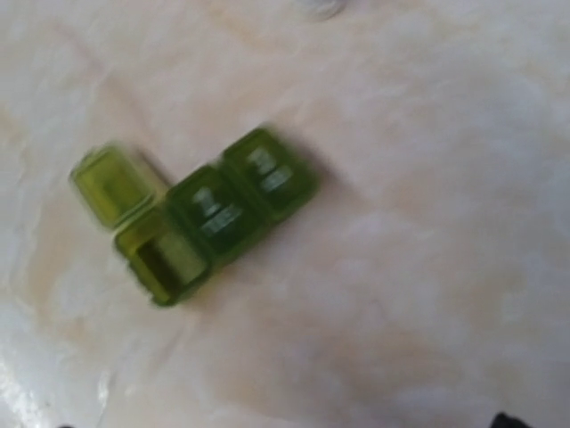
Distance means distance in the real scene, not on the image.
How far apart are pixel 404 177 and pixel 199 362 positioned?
0.433 ft

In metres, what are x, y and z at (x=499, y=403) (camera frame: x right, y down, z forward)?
(0.099, 0.086, 0.185)

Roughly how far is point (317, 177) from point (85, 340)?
0.437 feet

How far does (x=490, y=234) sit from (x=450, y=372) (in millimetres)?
71

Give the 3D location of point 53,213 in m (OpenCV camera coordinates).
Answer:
(-0.114, 0.000, 0.213)

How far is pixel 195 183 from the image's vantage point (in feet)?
0.633

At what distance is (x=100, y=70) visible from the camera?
0.245 meters

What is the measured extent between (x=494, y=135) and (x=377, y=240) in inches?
3.67

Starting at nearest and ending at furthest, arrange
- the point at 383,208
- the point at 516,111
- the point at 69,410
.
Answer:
the point at 69,410
the point at 383,208
the point at 516,111

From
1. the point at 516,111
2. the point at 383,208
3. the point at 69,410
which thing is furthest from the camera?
the point at 516,111

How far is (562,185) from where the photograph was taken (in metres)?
0.224

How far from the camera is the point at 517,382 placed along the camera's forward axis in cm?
18.8

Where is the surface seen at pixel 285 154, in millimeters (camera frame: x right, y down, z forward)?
(2, -26, 196)

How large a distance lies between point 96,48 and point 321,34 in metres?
0.134

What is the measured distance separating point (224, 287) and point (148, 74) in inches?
5.07

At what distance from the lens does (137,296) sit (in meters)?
0.200

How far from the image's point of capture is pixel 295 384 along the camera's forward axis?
188 millimetres

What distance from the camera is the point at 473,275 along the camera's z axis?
0.676 ft

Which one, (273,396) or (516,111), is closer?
(273,396)

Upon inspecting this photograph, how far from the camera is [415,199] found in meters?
0.219

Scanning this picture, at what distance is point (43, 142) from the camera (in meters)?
0.228

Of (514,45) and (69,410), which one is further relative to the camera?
(514,45)

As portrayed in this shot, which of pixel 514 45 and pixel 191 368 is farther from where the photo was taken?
pixel 514 45
